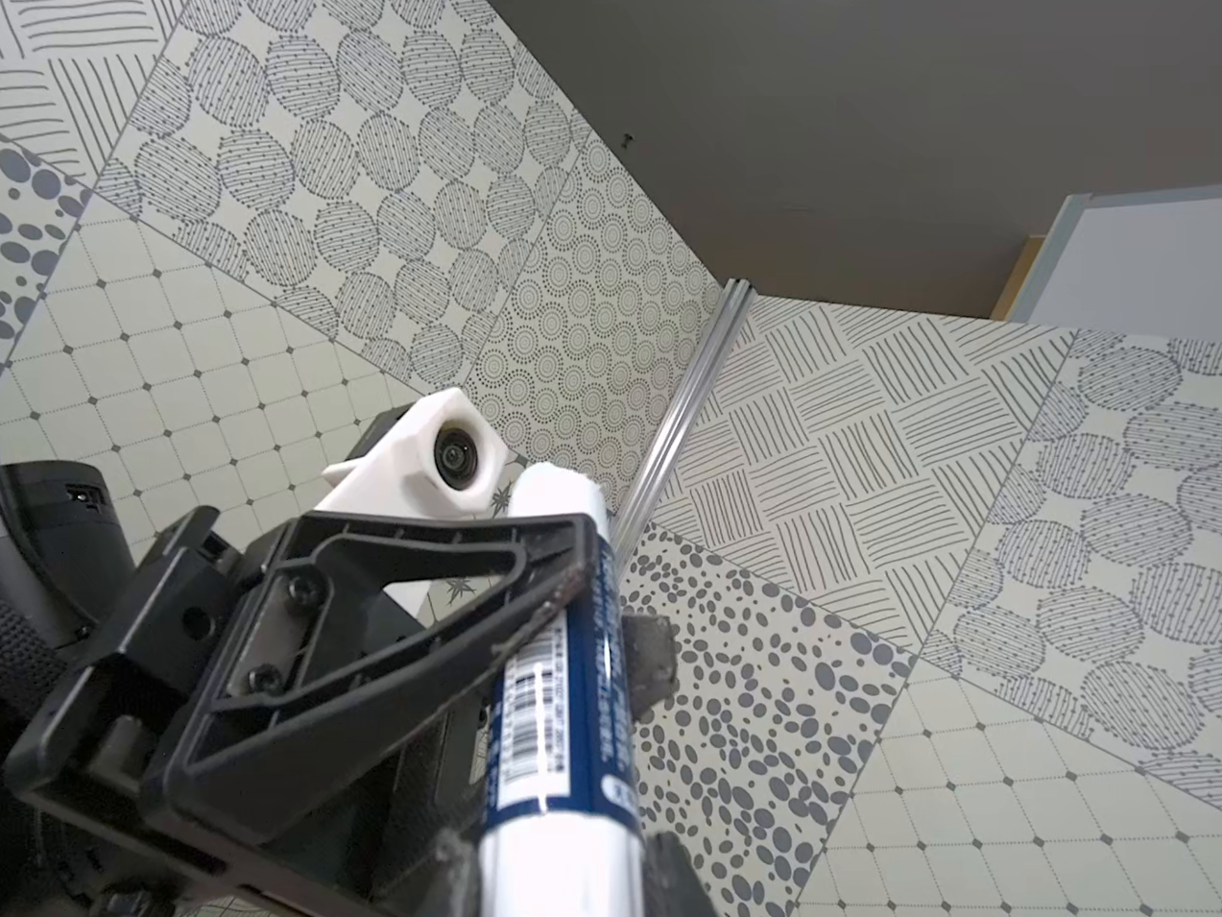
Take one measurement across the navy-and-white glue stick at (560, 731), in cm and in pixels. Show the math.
Real span ≈ 2.2 cm
Opposite edges: (491, 731), (630, 731)
Apparent span = 630 - 491 = 139 px
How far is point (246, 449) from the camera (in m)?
0.60
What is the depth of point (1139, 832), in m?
0.47
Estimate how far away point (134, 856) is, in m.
0.14
